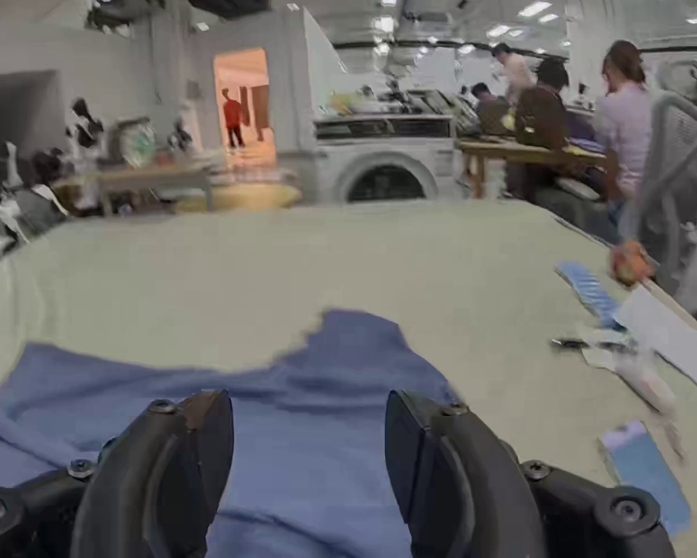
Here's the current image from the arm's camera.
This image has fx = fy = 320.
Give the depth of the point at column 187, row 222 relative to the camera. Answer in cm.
Around 96.3 cm.
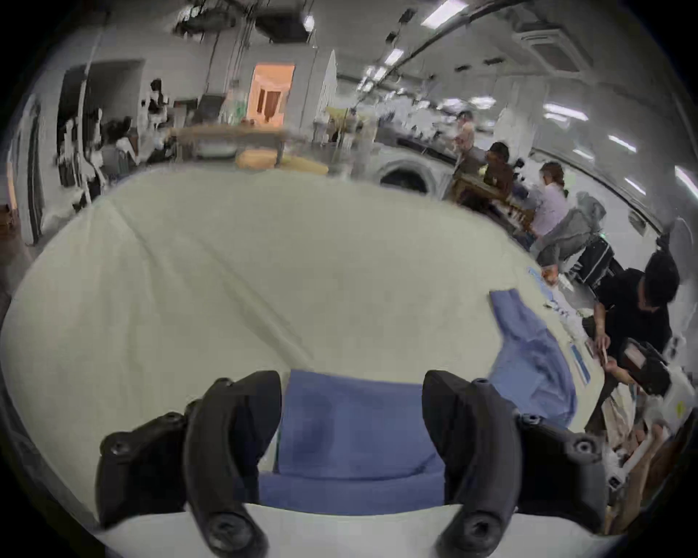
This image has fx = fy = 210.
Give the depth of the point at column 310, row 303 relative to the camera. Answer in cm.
Around 27.9 cm.
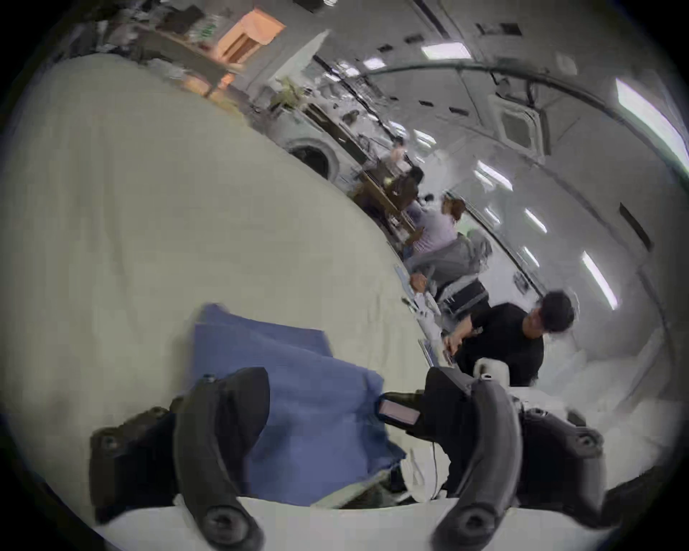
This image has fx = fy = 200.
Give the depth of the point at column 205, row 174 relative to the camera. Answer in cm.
Around 26.7 cm.
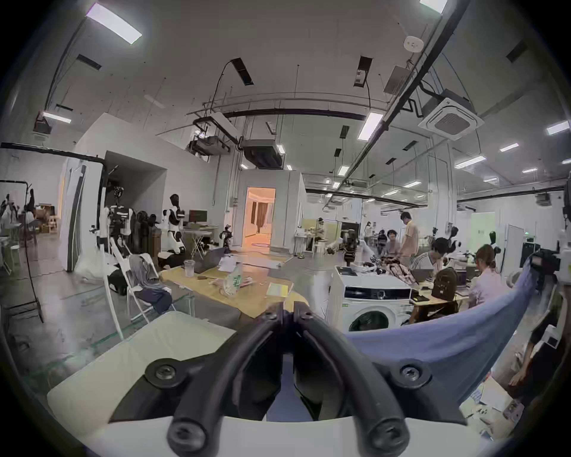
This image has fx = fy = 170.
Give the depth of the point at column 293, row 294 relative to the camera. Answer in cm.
Around 188.3 cm.
